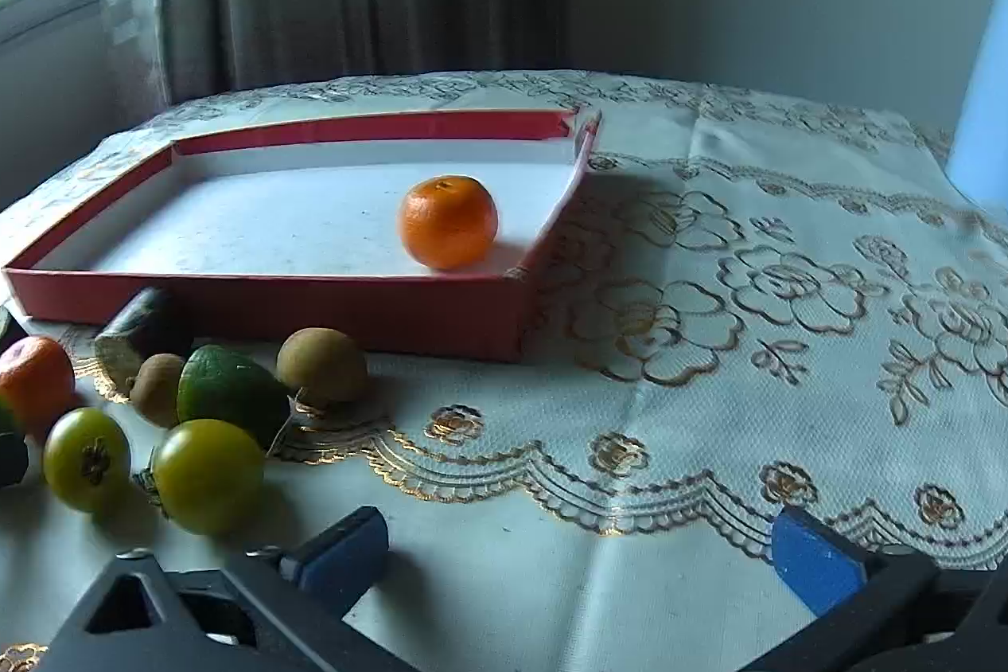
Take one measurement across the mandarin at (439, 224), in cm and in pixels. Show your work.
Physical span ≈ 4.2 cm
Endpoints: (401, 237), (496, 207)
Apparent span = √((496 − 401)² + (237 − 207)²) = 100 px
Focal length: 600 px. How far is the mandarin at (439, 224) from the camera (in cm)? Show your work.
Depth = focal length × physical span / apparent span = 600 × 4.2 / 100 = 25.2 cm
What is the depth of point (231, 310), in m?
0.201
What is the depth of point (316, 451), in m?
0.176
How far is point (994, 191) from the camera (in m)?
0.336
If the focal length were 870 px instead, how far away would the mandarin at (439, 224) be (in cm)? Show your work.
Depth = focal length × physical span / apparent span = 870 × 4.2 / 100 = 36.5 cm
